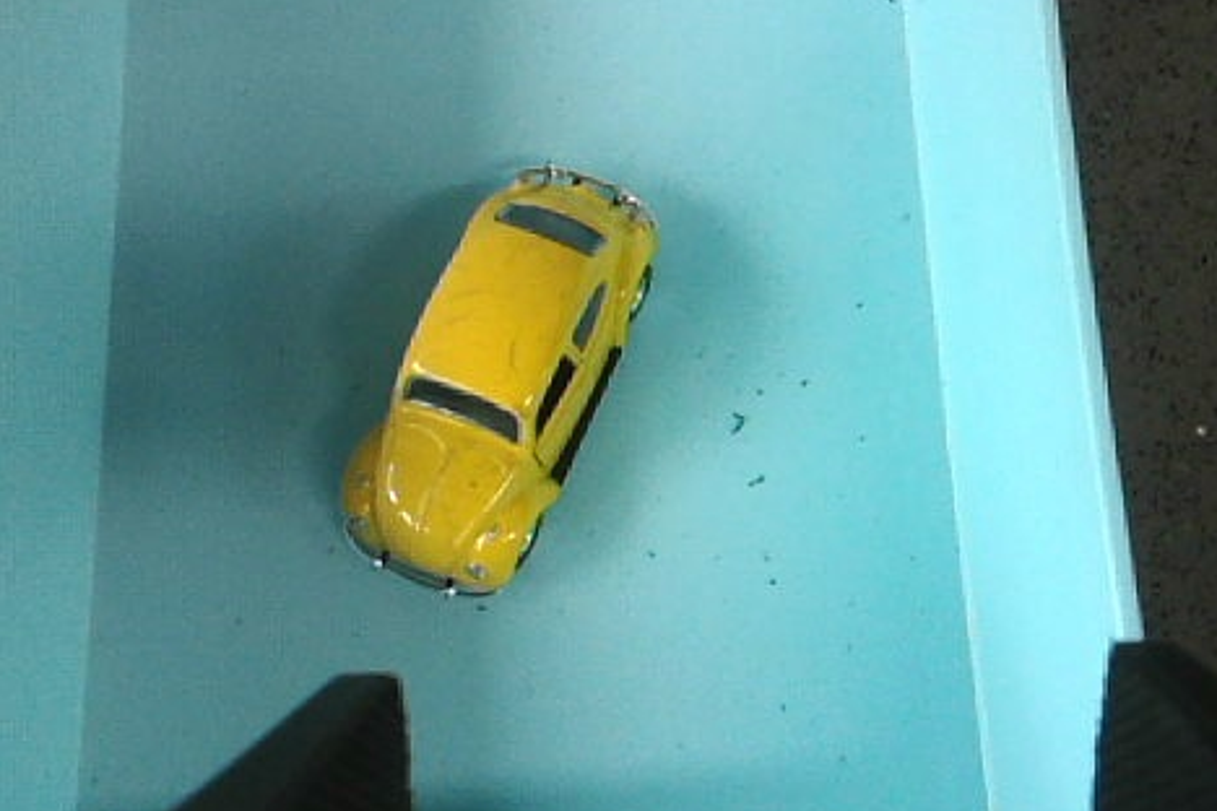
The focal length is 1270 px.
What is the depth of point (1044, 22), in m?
0.256
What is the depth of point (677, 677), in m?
0.321
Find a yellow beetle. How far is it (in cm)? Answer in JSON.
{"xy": [453, 484], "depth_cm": 30.2}
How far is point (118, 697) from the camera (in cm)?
31.5
